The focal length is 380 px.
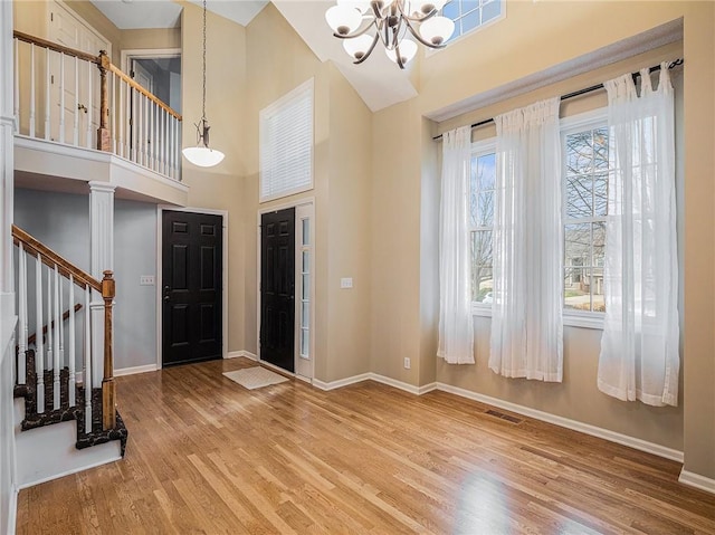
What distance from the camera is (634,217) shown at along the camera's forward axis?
2.82 metres

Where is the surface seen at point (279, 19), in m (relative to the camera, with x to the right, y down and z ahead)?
(-1.04, -3.31, 5.05)

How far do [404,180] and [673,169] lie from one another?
2358mm

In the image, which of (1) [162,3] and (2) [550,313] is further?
(1) [162,3]

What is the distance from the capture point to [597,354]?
3131mm

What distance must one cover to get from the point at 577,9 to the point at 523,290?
7.56ft

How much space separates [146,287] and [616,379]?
209 inches

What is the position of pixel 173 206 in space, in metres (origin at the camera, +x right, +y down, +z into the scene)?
(-2.51, -0.84, 5.16)

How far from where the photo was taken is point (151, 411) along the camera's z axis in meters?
3.63

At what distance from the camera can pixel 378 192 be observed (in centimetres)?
461

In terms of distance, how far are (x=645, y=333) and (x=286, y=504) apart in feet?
9.01

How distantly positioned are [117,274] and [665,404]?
5.77 meters

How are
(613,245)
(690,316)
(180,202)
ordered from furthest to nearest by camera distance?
(180,202)
(613,245)
(690,316)

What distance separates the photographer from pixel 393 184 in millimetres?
4422

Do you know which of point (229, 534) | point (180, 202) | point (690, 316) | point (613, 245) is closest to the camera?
point (229, 534)

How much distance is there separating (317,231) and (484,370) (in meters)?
2.36

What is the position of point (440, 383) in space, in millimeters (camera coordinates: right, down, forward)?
(944, 1318, 4293)

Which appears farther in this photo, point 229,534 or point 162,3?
point 162,3

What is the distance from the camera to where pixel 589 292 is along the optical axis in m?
3.22

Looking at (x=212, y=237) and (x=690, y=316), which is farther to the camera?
(x=212, y=237)

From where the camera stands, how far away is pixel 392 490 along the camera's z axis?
2369 millimetres

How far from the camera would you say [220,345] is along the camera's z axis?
18.6ft

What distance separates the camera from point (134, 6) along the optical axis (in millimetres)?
5266
